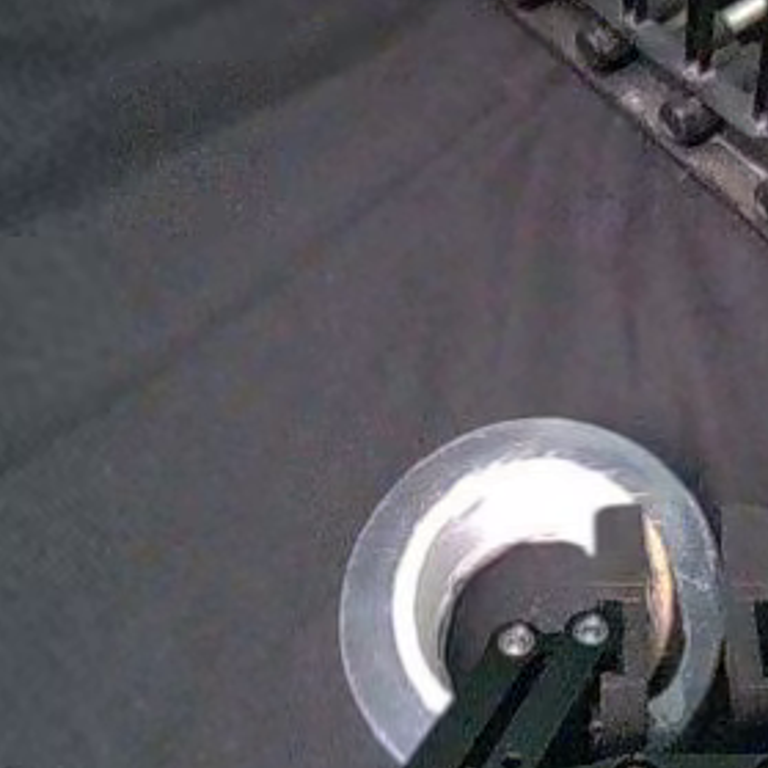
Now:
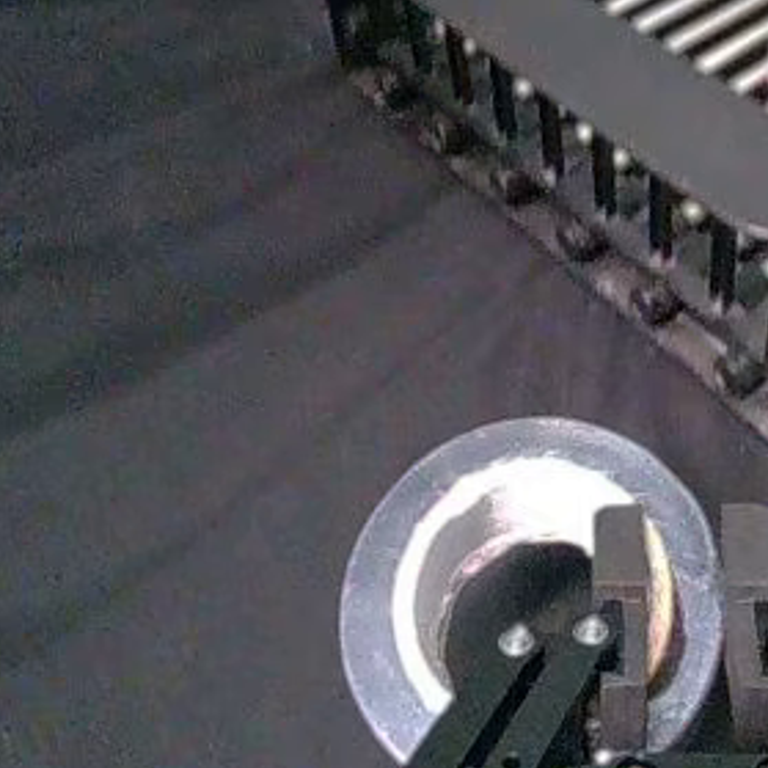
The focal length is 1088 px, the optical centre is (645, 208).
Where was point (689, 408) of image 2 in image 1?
[723, 239]
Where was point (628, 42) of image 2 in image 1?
out of view
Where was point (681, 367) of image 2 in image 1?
[715, 194]
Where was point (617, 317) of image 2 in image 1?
[644, 136]
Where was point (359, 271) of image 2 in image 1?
[350, 75]
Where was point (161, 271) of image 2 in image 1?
[125, 69]
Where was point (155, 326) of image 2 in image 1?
[118, 130]
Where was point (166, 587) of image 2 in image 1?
[127, 420]
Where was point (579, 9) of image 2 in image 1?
out of view
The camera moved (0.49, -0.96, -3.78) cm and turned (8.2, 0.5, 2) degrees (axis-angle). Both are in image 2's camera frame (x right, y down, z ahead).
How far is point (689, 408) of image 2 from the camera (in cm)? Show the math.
Match in image 1: (723, 239)
Lens distortion: small
Corrected for the turn = (723, 239) rotated by (-8.2, -0.5, -2) degrees = (718, 394)
Shift in x = 718 - 689 = 29 px
Pixels from centre = 718 - 645 = 73 px
Depth = (focal length · move right - pixels from centre · move ahead) / shift = (1088 · 0.49 - 73 · (-3.78)) / 29 = (533.12 - (-275.94)) / 29 = 809.06 / 29 = 27.9 cm
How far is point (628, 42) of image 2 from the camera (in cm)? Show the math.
Match in image 1: out of view, so can't triangulate
Depth by eye ≈ 24.9 cm
